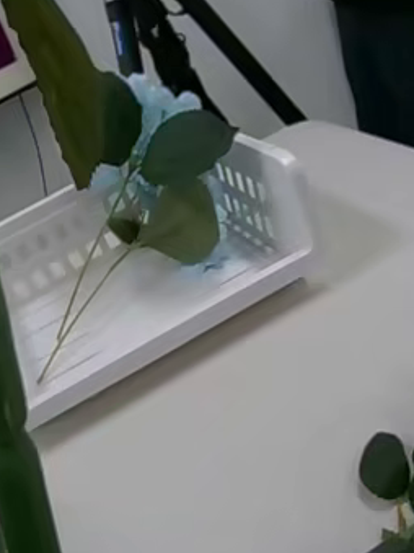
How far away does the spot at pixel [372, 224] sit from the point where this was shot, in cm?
67.5 cm

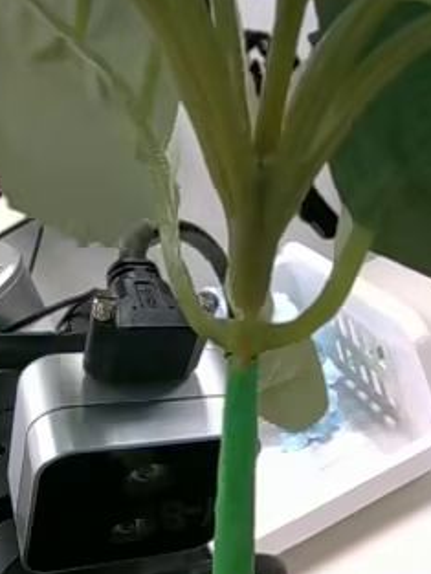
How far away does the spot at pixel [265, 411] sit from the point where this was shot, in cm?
63.0 cm

